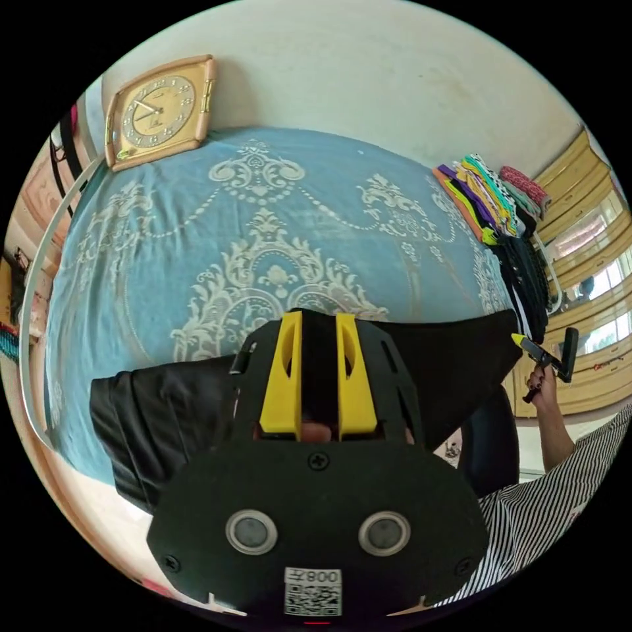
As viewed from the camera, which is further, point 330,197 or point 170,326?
point 330,197

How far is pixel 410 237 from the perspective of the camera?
1.877ft

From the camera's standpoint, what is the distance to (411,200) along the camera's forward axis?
65.9 cm

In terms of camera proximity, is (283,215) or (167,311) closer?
(167,311)

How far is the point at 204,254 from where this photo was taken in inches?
14.76

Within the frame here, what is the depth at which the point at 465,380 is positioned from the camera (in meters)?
0.46

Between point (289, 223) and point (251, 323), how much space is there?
28.9 centimetres

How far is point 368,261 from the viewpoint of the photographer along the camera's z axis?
0.49 meters

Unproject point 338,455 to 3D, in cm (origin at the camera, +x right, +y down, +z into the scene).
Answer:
(0.6, 4.2, 4.9)

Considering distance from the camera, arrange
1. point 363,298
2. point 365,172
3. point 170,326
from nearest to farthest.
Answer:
point 170,326 → point 363,298 → point 365,172

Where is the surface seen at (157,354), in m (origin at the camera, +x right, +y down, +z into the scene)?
(-0.330, 0.067, 0.293)

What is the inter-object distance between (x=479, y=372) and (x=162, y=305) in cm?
94.7

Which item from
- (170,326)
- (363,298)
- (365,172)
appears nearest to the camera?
(170,326)

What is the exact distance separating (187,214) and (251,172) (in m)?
0.26

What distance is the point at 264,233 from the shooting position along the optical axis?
428 millimetres

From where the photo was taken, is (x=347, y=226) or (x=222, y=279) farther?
(x=347, y=226)

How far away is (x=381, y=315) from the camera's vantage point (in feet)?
1.47

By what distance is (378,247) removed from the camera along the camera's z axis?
512 millimetres

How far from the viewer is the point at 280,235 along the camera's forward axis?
1.440 ft

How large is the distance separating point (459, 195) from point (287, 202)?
3.469 feet

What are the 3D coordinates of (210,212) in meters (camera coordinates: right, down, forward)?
(-0.293, -0.300, 0.406)

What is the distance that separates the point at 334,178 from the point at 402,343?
609mm

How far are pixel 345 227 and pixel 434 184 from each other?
0.91 meters
